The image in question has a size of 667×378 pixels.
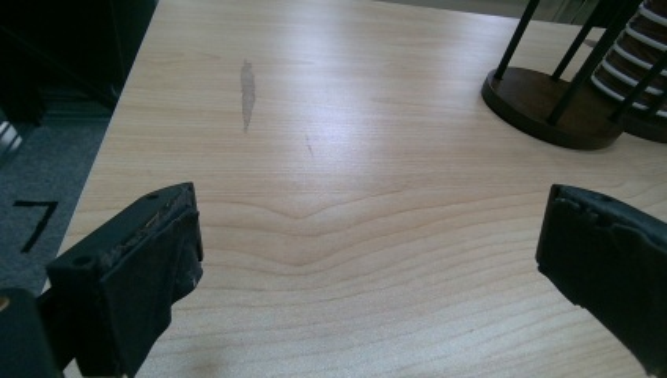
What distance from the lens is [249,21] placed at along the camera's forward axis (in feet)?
1.046

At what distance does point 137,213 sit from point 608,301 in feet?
0.320

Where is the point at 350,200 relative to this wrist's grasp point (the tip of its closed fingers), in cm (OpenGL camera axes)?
(-0.2, -0.4, -6.0)

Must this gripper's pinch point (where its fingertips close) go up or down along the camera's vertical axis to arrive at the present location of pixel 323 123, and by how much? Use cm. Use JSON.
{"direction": "up", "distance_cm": 4.3}

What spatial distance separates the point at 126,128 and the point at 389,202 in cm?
14.6

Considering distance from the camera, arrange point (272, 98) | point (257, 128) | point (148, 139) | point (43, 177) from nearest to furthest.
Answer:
1. point (148, 139)
2. point (257, 128)
3. point (272, 98)
4. point (43, 177)

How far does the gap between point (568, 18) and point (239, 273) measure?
6.987 feet

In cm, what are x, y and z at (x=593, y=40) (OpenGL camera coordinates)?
(36.8, 21.1, -47.8)

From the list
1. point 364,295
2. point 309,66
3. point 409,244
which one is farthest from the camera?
point 309,66

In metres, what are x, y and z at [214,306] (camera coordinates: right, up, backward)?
(-0.043, -0.042, -0.122)

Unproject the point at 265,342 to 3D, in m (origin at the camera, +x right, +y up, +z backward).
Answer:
(-0.023, -0.052, -0.116)

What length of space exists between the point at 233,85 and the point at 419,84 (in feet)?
0.486

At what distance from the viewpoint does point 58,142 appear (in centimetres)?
118.1

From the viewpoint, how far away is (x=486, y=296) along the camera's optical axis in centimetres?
14.4

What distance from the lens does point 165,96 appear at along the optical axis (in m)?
0.210

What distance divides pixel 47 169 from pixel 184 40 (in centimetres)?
114.8

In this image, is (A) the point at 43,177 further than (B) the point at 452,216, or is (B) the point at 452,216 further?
(A) the point at 43,177

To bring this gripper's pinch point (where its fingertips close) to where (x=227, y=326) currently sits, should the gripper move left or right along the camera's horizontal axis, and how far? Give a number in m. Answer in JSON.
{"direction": "left", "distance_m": 0.047}

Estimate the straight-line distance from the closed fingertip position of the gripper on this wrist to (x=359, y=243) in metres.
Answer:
0.047

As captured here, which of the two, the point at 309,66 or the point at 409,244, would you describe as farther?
the point at 309,66

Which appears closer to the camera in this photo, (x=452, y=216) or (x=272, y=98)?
(x=452, y=216)

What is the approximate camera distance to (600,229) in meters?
0.067

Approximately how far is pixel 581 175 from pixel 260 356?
227 mm

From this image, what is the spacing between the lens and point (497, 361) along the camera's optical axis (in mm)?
125

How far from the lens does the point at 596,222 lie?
2.68 inches

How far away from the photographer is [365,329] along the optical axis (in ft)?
0.411

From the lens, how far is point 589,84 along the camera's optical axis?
0.309m
